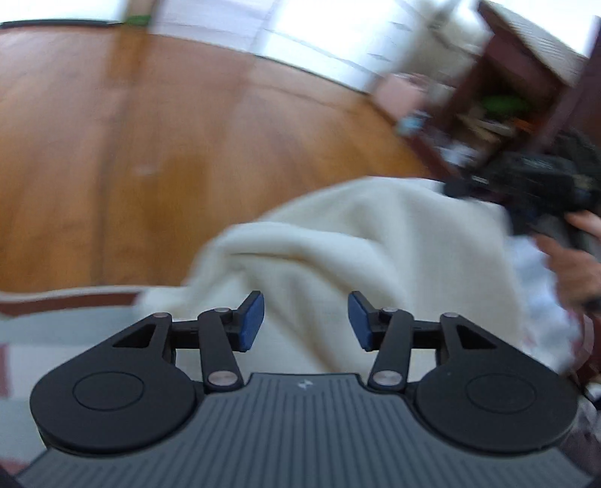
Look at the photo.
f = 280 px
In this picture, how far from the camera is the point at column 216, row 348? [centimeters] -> around 7.3 centimetres
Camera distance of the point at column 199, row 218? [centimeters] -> around 34.2 centimetres
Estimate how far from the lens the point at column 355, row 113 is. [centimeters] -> around 98.1 centimetres
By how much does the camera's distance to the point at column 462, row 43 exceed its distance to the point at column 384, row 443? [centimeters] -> around 101.1 centimetres
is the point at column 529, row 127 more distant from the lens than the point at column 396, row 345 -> yes
